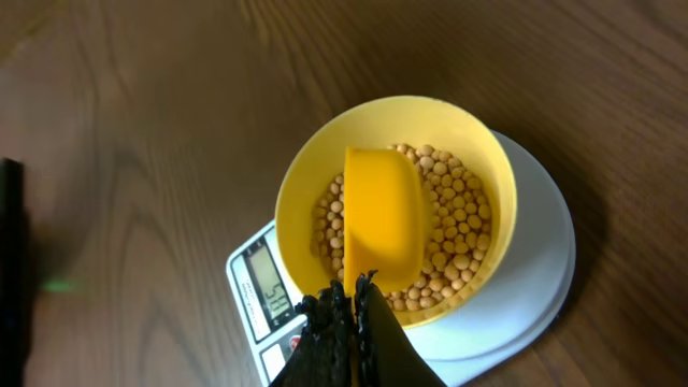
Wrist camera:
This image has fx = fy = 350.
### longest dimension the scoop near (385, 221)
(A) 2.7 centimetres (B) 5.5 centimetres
B

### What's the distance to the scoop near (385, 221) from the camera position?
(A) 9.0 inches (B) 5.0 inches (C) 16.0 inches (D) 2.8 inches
B

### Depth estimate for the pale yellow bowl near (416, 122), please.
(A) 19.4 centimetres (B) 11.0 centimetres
A

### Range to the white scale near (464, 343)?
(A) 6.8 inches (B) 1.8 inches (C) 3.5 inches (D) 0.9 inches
A

